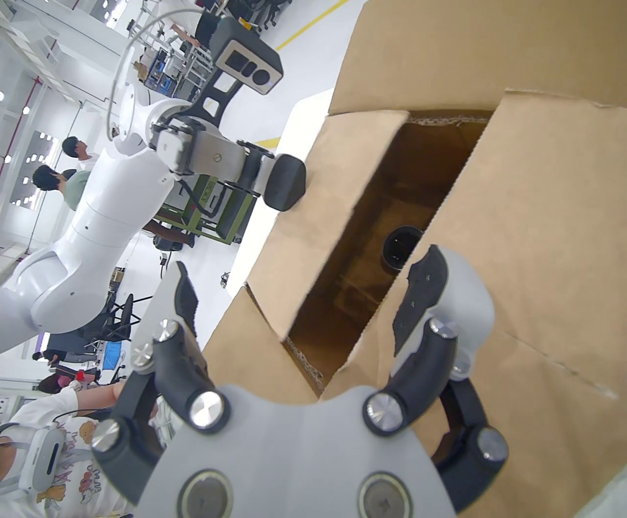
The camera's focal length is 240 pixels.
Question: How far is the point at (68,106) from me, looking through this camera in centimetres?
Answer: 463 cm

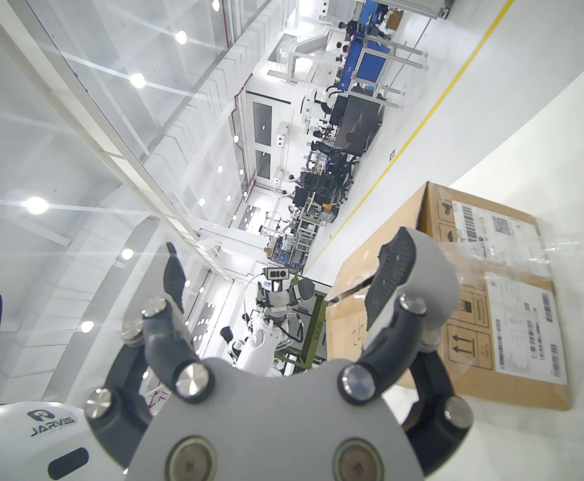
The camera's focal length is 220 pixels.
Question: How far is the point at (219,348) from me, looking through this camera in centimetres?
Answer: 593 cm

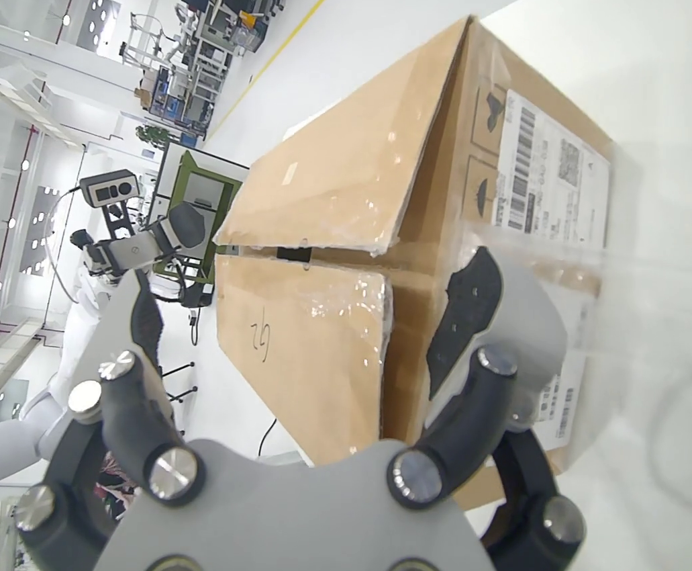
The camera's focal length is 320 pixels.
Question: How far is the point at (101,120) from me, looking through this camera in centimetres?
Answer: 486 cm

